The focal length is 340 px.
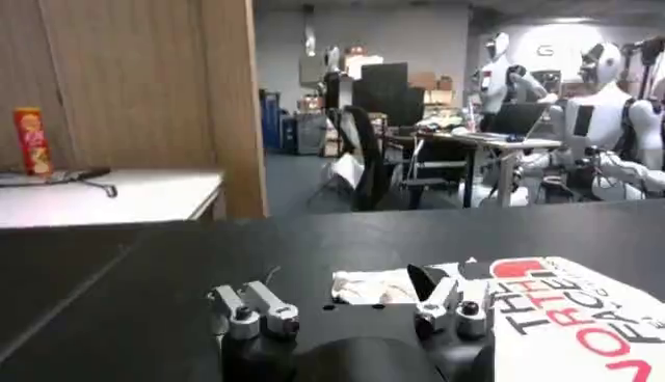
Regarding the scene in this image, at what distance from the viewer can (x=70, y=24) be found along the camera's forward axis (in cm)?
116.5

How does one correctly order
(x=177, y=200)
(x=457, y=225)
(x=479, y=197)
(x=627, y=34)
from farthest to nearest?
(x=627, y=34) → (x=479, y=197) → (x=177, y=200) → (x=457, y=225)

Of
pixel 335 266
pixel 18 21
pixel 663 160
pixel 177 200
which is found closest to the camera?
pixel 335 266

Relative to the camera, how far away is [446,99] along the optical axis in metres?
6.57

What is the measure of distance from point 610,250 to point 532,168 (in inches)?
70.56

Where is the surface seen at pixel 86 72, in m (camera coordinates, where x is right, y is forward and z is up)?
(-0.868, 1.214, 0.426)

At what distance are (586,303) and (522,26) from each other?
23.735 ft

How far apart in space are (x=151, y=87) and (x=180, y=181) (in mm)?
500

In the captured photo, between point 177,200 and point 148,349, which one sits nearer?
point 148,349

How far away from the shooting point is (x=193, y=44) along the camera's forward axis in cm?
129.3

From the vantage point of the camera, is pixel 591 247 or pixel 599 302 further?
pixel 591 247

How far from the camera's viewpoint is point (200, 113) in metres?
1.36

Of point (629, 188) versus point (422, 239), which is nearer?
point (422, 239)

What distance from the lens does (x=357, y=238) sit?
552mm

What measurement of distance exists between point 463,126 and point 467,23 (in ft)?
18.36

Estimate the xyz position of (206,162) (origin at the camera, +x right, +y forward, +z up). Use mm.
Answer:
(-508, 1404, 119)

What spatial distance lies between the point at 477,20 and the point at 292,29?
3589 millimetres

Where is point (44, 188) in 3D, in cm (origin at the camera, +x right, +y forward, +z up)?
(-79.9, 95.1, 0.9)

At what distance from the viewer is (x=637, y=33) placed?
18.091ft

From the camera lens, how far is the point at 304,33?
22.474ft

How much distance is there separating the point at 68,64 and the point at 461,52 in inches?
281.69

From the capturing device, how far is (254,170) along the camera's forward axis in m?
1.11

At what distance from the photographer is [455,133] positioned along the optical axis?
6.876 ft
